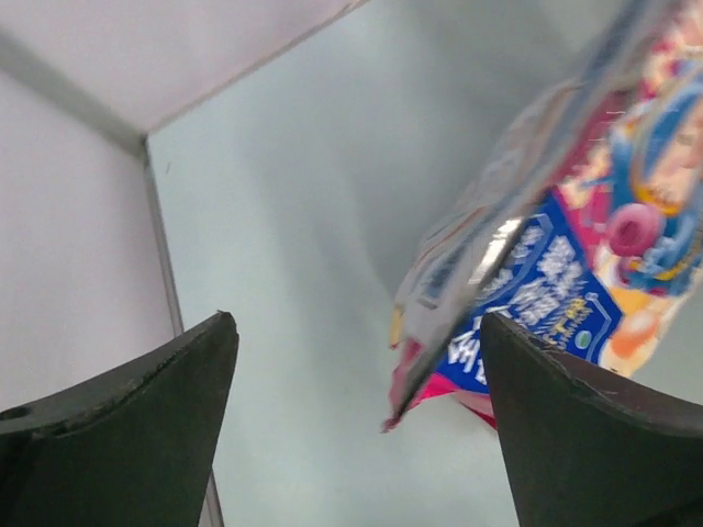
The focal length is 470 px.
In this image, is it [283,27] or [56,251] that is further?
[283,27]

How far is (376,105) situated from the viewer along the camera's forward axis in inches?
22.52

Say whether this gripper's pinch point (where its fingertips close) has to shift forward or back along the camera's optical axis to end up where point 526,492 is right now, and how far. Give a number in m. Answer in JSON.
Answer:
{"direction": "back", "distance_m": 0.042}

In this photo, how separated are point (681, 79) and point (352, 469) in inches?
15.84

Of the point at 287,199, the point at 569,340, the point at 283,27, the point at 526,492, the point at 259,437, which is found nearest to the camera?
the point at 526,492

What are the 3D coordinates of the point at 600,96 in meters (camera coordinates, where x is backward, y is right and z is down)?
(-0.213, 0.114, -0.077)

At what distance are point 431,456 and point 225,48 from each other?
0.583 m

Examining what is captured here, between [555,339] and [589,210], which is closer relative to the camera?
[589,210]

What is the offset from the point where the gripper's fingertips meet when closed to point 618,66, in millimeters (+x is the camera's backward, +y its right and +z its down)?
(-67, 125, -110)

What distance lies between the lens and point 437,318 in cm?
19.1

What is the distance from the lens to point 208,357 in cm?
12.3

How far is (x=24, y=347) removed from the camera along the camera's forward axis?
1.427 feet

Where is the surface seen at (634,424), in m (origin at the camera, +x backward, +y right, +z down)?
(-0.065, 0.040, 0.023)

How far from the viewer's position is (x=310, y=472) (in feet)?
1.535

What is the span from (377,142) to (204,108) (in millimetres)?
284

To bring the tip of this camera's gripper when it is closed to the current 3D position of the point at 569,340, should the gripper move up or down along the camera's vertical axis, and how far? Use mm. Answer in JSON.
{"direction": "down", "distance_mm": 28}

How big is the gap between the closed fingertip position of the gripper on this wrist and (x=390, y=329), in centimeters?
33.9

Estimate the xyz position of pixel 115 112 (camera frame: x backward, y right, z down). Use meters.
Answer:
(-0.686, -0.342, -0.219)

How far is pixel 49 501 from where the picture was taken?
0.207 feet

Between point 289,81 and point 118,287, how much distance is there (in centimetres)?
34.5

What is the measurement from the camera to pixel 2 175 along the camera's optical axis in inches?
19.67

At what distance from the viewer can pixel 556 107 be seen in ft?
0.826

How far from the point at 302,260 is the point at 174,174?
0.256 meters

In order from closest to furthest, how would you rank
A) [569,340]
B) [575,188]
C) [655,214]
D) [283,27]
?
[575,188], [655,214], [569,340], [283,27]

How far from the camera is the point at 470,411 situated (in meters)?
0.431

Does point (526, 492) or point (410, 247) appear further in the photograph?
point (410, 247)

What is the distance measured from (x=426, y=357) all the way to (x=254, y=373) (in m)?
0.370
